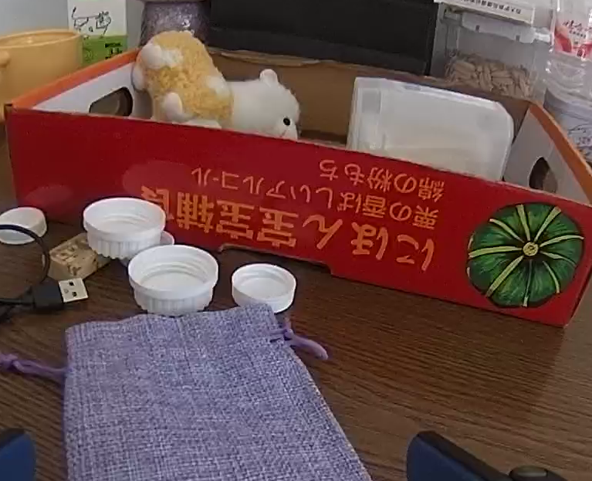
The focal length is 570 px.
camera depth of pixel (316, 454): 7.4 inches
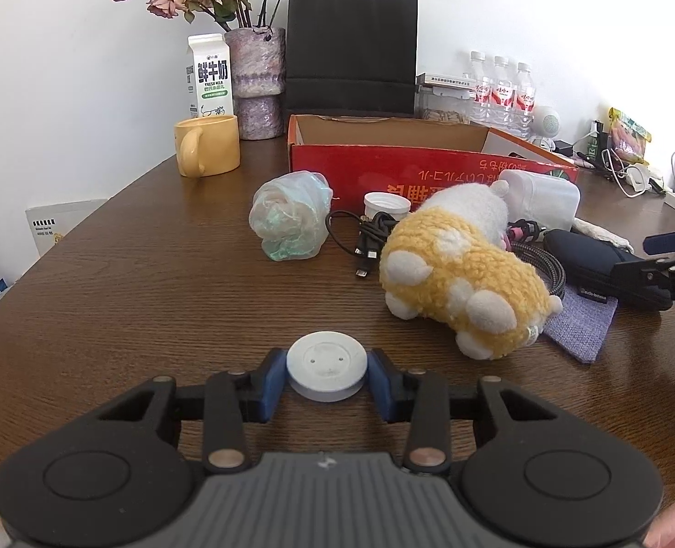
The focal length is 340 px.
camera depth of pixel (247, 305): 8.4 inches
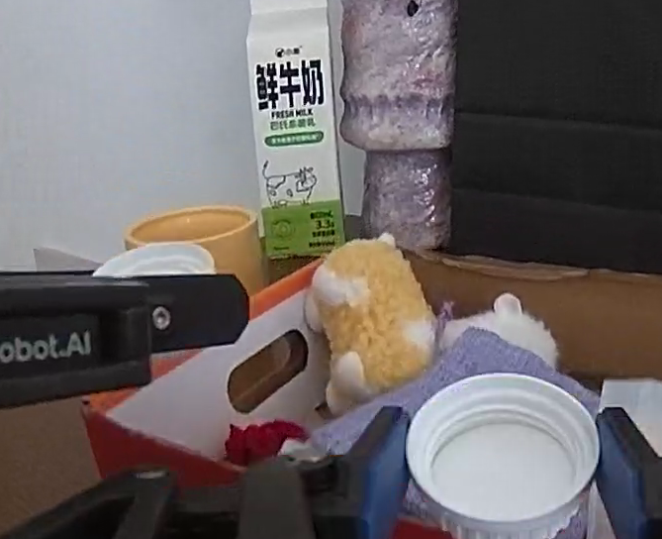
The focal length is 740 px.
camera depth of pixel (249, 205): 37.0 inches
